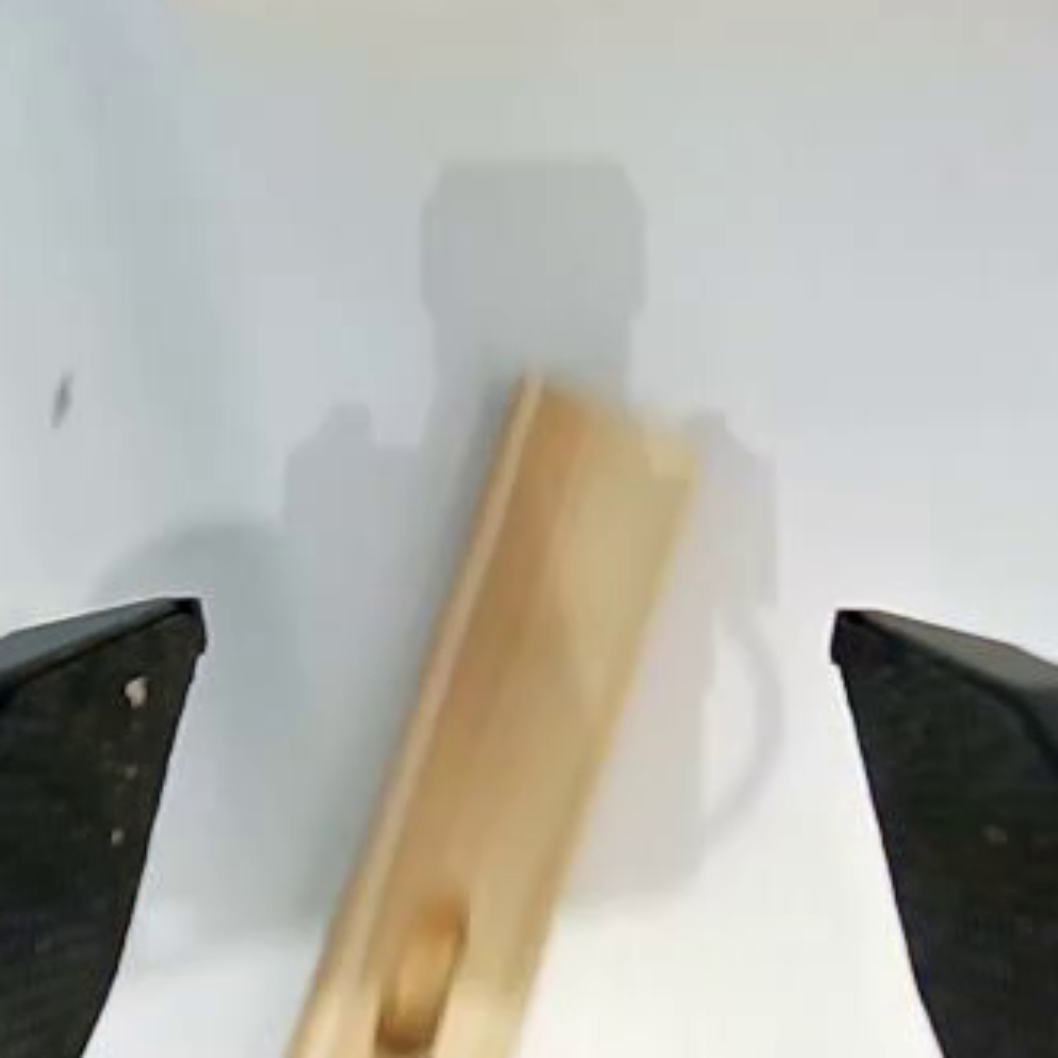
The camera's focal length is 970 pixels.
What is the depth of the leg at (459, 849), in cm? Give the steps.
Physical size: about 3.3 cm
Edges: (376, 822), (564, 883)
Size in pixels = sqrt((564 - 376)^2 + (883 - 822)^2) = 198 px
Depth = focal length * physical size / size in pixels = 970 * 3.3 / 198 = 16.2 cm
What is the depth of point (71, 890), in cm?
7.8
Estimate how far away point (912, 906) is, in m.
0.088
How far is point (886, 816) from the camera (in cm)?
9.4
